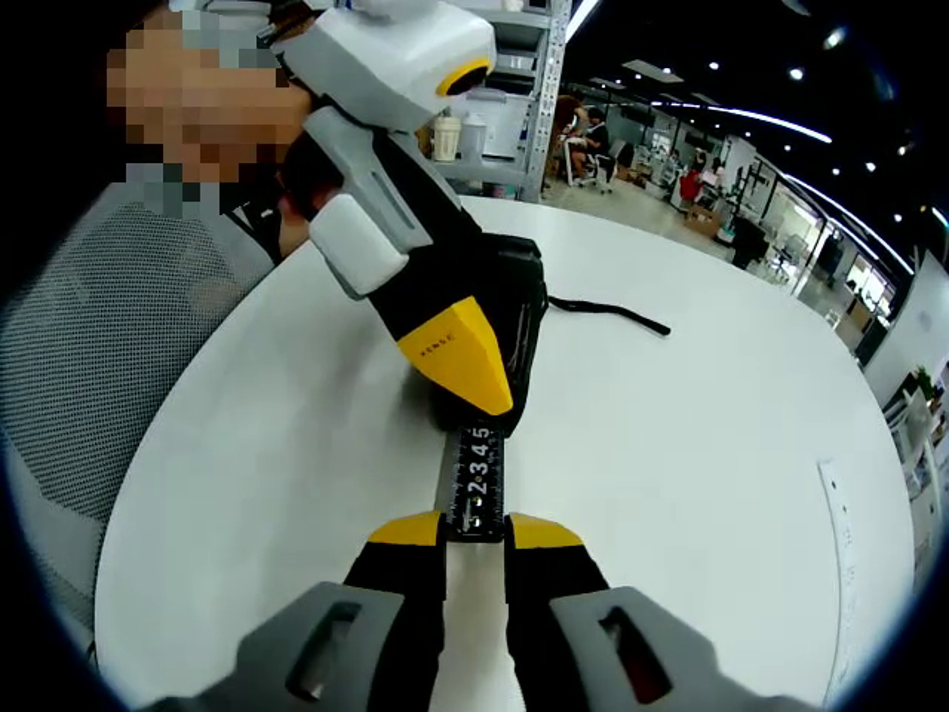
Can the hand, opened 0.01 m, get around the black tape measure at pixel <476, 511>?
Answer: No.
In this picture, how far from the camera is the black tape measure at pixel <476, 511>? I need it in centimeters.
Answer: 11.4 cm.
